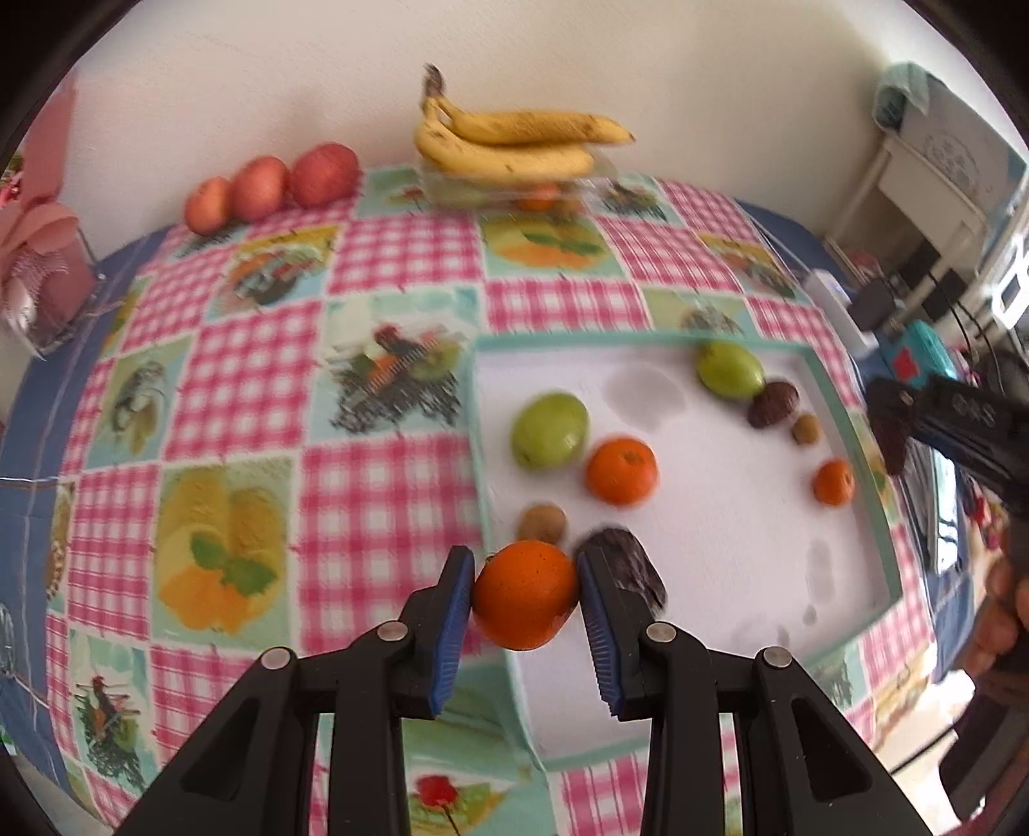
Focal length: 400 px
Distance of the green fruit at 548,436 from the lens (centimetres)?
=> 19.4 cm
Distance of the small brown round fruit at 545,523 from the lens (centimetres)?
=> 18.7 cm
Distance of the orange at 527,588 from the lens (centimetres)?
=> 10.4 cm
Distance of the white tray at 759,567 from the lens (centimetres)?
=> 20.9 cm
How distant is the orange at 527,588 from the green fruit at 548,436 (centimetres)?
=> 10.1 cm
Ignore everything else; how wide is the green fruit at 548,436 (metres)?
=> 0.040 m
